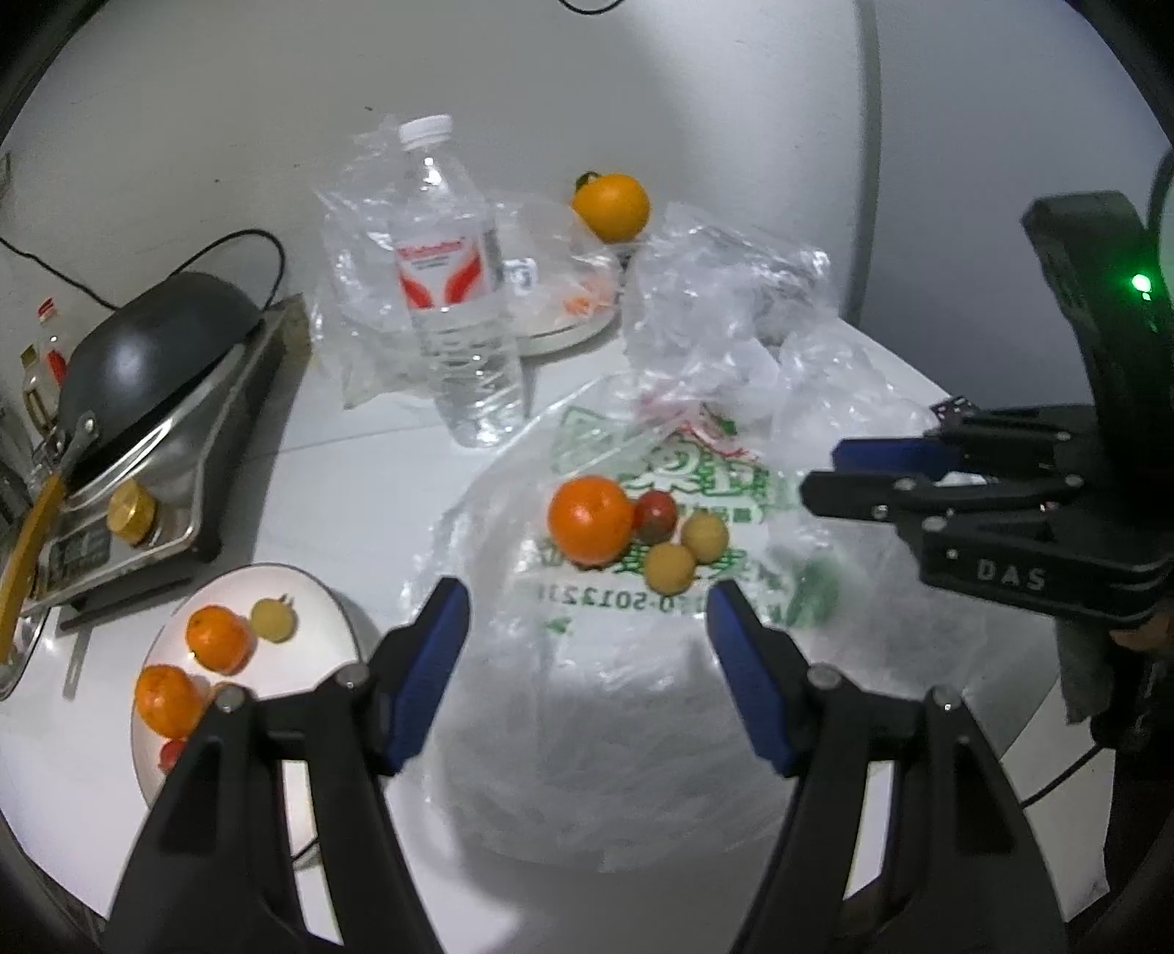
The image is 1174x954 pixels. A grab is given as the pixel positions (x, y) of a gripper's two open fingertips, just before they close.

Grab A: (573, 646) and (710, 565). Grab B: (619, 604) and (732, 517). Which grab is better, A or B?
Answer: B

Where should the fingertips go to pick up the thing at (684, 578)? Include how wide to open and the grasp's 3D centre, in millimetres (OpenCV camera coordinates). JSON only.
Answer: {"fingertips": [[619, 604], [737, 522]], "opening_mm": 83, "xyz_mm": [52, 45, 225]}

